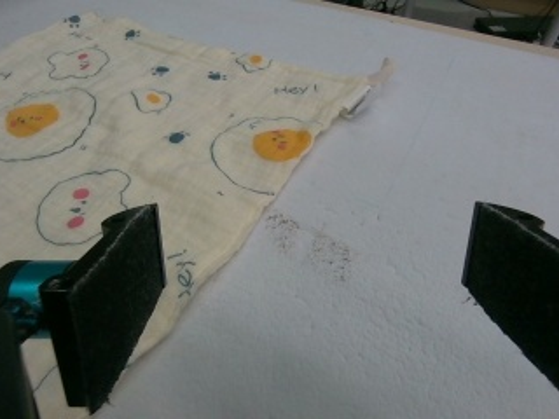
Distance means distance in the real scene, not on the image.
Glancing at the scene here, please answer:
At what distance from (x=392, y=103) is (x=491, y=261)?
0.681 ft

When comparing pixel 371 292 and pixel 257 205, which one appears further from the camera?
pixel 257 205

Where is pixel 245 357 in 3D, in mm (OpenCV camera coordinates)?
(-13, 58, 149)

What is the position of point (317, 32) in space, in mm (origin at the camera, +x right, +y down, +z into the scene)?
(35, -167, 357)

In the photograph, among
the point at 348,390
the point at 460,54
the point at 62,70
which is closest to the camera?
the point at 348,390

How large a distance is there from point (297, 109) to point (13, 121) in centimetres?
19.5

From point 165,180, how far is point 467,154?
184 mm

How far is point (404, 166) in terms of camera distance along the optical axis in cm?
22.8

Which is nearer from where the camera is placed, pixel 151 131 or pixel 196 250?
pixel 196 250

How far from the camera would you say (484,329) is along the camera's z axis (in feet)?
0.520

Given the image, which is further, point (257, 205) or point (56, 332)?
point (257, 205)

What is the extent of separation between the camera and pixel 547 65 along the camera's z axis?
0.319 meters

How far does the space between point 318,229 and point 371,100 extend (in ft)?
0.429

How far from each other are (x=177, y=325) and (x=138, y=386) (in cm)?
2.6

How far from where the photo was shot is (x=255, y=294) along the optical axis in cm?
16.7

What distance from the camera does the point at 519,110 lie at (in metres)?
0.272

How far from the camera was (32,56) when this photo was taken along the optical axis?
31.8 centimetres

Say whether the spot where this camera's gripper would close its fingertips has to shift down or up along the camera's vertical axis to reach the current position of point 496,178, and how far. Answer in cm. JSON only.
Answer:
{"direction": "up", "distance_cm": 2.4}

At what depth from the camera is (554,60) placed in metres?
0.326

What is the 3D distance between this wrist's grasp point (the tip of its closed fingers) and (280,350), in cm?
6.3

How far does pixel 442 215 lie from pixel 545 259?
0.132 m

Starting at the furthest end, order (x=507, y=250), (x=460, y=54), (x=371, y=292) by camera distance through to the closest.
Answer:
(x=460, y=54)
(x=371, y=292)
(x=507, y=250)

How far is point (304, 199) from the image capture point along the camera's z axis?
20.7cm

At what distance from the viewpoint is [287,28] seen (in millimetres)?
362

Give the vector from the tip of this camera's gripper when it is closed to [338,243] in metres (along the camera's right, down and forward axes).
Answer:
(0.022, 0.010, 0.075)

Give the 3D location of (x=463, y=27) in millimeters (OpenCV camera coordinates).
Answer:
(961, -953, 1982)

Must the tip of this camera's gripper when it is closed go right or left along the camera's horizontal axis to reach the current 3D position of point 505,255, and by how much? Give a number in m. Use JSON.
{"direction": "right", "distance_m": 0.043}
